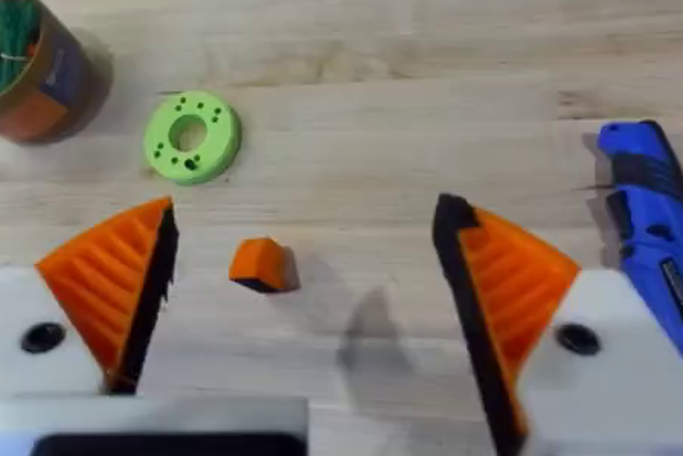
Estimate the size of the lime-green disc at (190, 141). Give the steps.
Actual size ≈ 8.5 cm
Endpoints: (172, 178), (213, 96)
Apparent size = sqrt((213 - 172)^2 + (178 - 96)^2) = 92 px
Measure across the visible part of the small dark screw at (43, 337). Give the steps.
Actual size ≈ 1.0 cm
Endpoints: (22, 340), (65, 335)
Apparent size = sqrt((65 - 22)^2 + (340 - 335)^2) = 43 px
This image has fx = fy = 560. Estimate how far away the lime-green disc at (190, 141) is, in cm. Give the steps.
Distance from the camera = focal length * actual size / apparent size = 560 * 8.5 / 92 = 51.7 cm
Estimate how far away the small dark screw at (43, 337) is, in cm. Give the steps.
Distance from the camera = focal length * actual size / apparent size = 560 * 1.0 / 43 = 13.0 cm
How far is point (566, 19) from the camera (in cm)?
48.6
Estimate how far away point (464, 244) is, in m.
0.184
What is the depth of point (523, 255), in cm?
17.8
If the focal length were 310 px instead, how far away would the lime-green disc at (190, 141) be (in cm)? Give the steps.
Distance from the camera = focal length * actual size / apparent size = 310 * 8.5 / 92 = 28.6 cm
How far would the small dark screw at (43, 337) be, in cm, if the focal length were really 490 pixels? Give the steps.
Distance from the camera = focal length * actual size / apparent size = 490 * 1.0 / 43 = 11.4 cm
